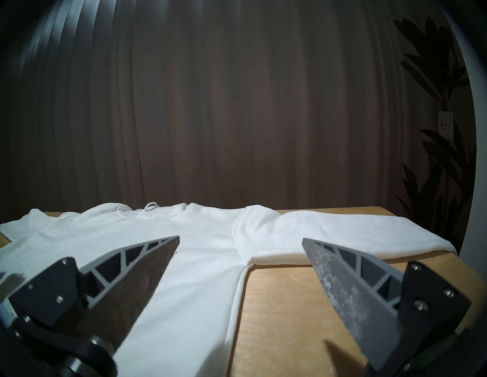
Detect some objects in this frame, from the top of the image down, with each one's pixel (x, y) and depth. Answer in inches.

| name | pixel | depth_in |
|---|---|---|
| grey curtain | [279, 104] | 37.8 |
| white hoodie | [187, 327] | 6.3 |

